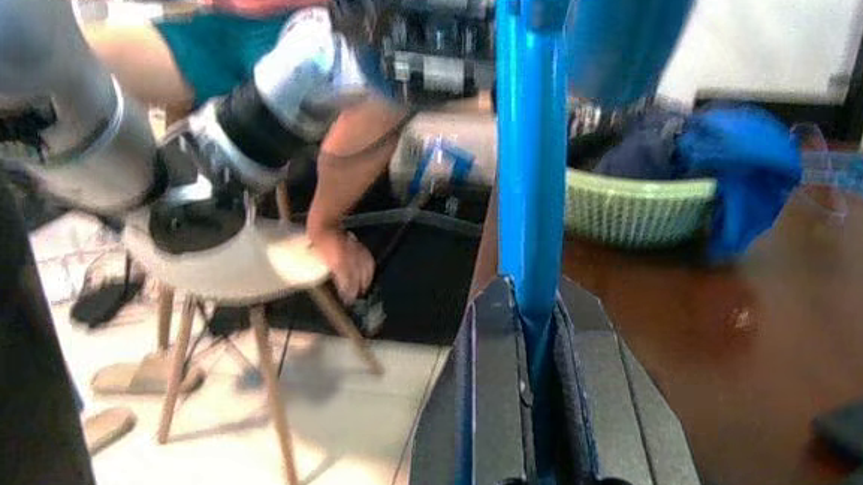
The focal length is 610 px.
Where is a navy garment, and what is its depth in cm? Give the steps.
Location: (736, 145)
Edge pixels: (722, 107), (763, 231)
Size in pixels = sqrt((763 - 722)^2 + (231 - 107)^2) = 131 px
Physical size ≈ 13.2 cm
Distance from the camera = focal length * physical size / size in pixels = 610 * 13.2 / 131 = 61.5 cm
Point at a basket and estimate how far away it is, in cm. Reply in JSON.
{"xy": [622, 213], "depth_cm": 57.9}
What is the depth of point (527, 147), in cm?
8.1
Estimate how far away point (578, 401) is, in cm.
7.4
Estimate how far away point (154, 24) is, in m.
1.064
